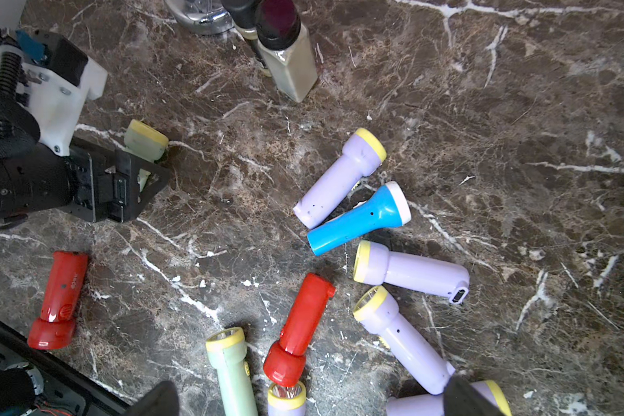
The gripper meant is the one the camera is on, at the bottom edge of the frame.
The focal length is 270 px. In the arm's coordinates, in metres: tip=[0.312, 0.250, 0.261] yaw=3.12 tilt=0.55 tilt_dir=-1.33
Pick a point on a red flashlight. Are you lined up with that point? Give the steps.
Red flashlight: pixel (285, 359)
Spot straight below the gripper: (341, 295)
Offset right in the image ≈ -0.062 m
Offset up in the image ≈ -0.063 m
Image right, in the arm's axes = (cos(yaw), sin(yaw)) = (cos(3.12), sin(3.12)) = (-1.000, 0.022)
Image up, in the arm's axes = (-sin(yaw), cos(yaw)) = (-0.022, -1.000)
Move = offset right × image right + offset up × image up = -0.062 × (-1.000, 0.022) + (-0.063) × (-0.022, -1.000) = (0.063, 0.062) m
New position = tip + move = (0.312, 0.250) + (0.063, 0.062) = (0.375, 0.312) m
Distance to move = √(0.063² + 0.062²) = 0.088 m
Lined up (within 0.02 m)? 0.088 ≥ 0.02, so no
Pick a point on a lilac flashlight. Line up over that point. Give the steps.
Lilac flashlight: pixel (364, 154)
Spot straight below the gripper: (341, 295)
Offset right in the image ≈ 0.027 m
Offset up in the image ≈ 0.150 m
Image right, in the arm's axes = (cos(yaw), sin(yaw)) = (cos(3.12), sin(3.12)) = (-1.000, 0.022)
Image up, in the arm's axes = (-sin(yaw), cos(yaw)) = (-0.022, -1.000)
Move = offset right × image right + offset up × image up = 0.027 × (-1.000, 0.022) + 0.150 × (-0.022, -1.000) = (-0.030, -0.149) m
New position = tip + move = (0.312, 0.250) + (-0.030, -0.149) = (0.282, 0.101) m
Distance to move = √((-0.030)² + (-0.149)²) = 0.152 m
Lined up before the move (within 0.02 m)? 0.152 ≥ 0.02, so no
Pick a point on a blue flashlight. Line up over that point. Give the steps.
Blue flashlight: pixel (383, 212)
Spot straight below the gripper: (341, 295)
Offset right in the image ≈ 0.046 m
Offset up in the image ≈ 0.090 m
Image right, in the arm's axes = (cos(yaw), sin(yaw)) = (cos(3.12), sin(3.12)) = (-1.000, 0.022)
Image up, in the arm's axes = (-sin(yaw), cos(yaw)) = (-0.022, -1.000)
Move = offset right × image right + offset up × image up = 0.046 × (-1.000, 0.022) + 0.090 × (-0.022, -1.000) = (-0.048, -0.089) m
New position = tip + move = (0.312, 0.250) + (-0.048, -0.089) = (0.264, 0.161) m
Distance to move = √((-0.048)² + (-0.089)²) = 0.101 m
Lined up before the move (within 0.02 m)? 0.101 ≥ 0.02, so no
